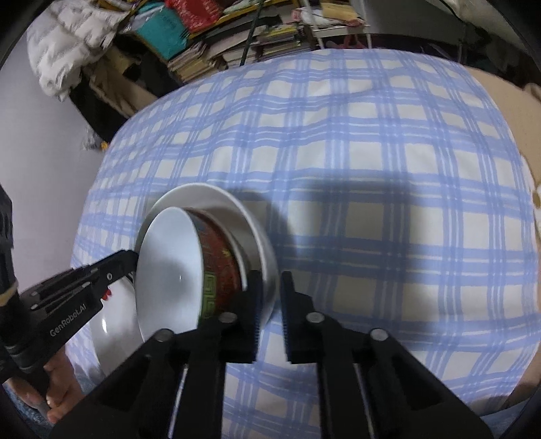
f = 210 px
Q: Order the point at column 370, row 315 and the point at column 307, row 312 by distance to the camera: which is closest? Answer in a sentence.
A: Pretty sure it's the point at column 307, row 312.
Q: Order the point at column 417, row 118 and the point at column 118, row 345 by distance to the camera: which is closest? Answer in a sentence.
A: Pretty sure it's the point at column 417, row 118.
Q: Order the point at column 365, row 163 and the point at column 122, row 146 by distance to the camera: which is closest? Answer in a sentence.
A: Pretty sure it's the point at column 365, row 163.
